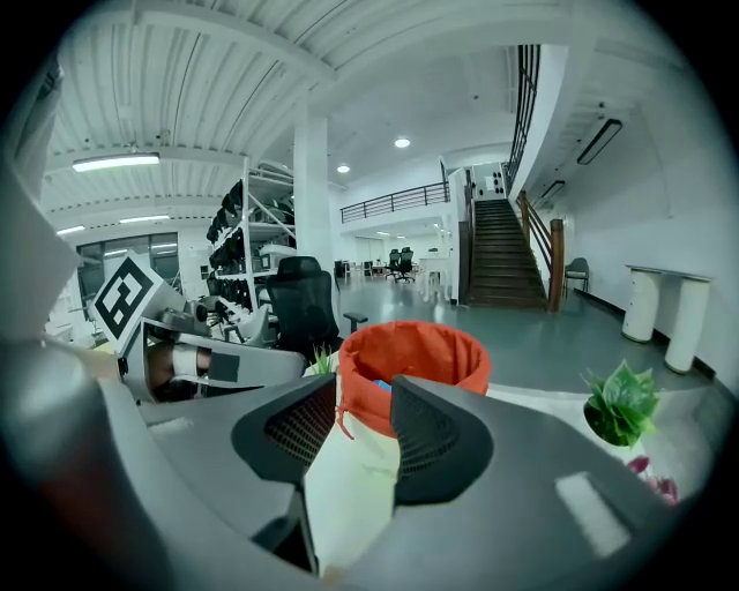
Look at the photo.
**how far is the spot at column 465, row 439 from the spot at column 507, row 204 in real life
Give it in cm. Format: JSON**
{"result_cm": 575.4}

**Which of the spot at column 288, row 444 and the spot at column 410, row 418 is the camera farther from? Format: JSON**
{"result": "spot at column 410, row 418"}

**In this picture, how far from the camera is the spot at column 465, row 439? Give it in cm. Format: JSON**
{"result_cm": 4.8}

